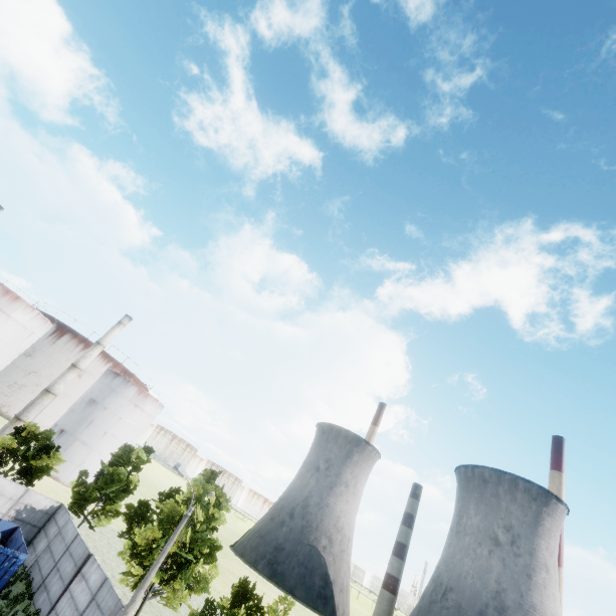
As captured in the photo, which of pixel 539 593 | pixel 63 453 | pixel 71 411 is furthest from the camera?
pixel 539 593

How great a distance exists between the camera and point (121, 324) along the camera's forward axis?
189ft

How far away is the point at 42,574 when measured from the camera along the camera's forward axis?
21811 millimetres

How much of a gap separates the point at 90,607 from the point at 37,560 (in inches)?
353

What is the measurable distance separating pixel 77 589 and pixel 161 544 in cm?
585

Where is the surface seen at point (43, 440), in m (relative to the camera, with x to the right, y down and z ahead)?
(-23.97, 12.05, 29.53)

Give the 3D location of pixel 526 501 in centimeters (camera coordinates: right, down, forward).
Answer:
(4871, 4336, 7159)

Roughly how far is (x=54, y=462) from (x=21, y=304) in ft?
101

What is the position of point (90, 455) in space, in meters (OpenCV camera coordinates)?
(-35.43, 24.15, 53.07)

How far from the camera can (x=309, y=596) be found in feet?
257

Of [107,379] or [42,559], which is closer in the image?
[42,559]

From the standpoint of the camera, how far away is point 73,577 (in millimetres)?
20015

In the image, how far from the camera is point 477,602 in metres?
62.2

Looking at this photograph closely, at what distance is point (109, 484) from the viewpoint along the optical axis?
28069 millimetres

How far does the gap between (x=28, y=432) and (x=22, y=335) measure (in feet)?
93.1

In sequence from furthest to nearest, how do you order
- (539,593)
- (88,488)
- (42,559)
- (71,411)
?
(539,593)
(71,411)
(88,488)
(42,559)

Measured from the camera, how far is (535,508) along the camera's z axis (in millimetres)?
70958

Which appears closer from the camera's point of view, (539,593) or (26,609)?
(26,609)

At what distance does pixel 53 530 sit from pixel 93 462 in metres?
33.8

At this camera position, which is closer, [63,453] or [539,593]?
[63,453]

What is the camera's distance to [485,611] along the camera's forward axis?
60797mm

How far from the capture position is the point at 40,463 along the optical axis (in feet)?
88.3

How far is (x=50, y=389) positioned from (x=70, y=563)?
3807 centimetres
